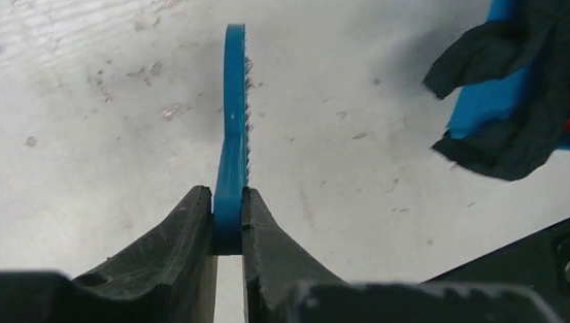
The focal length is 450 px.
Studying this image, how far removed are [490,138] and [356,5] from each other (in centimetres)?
13.5

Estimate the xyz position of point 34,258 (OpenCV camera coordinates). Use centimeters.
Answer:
(-18.5, 7.2, 31.4)

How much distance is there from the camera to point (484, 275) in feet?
1.459

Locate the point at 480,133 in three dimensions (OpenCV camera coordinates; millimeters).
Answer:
(119, -17, 285)

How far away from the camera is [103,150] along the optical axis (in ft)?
1.012

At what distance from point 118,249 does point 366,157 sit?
0.687 feet

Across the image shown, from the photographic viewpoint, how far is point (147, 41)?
0.298m

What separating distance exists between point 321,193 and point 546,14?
19.4cm

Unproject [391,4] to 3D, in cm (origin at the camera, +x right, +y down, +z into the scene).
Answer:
(8.0, -11.9, 34.3)

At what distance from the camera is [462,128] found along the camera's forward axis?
0.288m

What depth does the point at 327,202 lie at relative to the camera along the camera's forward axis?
14.72 inches

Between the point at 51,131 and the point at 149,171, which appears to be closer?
the point at 51,131

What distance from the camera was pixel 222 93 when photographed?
32.2cm

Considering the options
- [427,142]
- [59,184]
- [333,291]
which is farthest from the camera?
[427,142]

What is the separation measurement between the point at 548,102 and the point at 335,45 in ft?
0.470

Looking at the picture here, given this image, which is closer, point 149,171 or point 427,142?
point 149,171

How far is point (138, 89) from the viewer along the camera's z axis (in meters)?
0.304

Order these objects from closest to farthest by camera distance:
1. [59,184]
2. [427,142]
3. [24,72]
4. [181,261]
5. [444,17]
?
[181,261] < [24,72] < [59,184] < [444,17] < [427,142]

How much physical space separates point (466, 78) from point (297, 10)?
0.128 metres

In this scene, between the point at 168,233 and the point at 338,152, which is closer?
the point at 168,233

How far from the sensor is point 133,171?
0.319 m

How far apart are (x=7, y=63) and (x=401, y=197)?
32.0cm

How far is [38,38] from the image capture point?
0.906 feet
